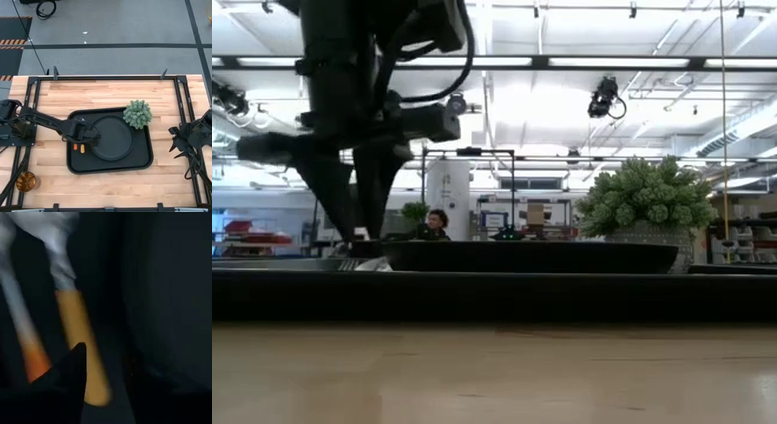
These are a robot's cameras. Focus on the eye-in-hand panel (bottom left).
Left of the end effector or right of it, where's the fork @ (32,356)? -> left
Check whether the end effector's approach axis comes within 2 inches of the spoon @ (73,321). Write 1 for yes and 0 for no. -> 1
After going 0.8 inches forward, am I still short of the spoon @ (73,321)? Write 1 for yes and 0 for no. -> 1
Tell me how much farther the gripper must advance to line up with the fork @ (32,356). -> 0.035 metres
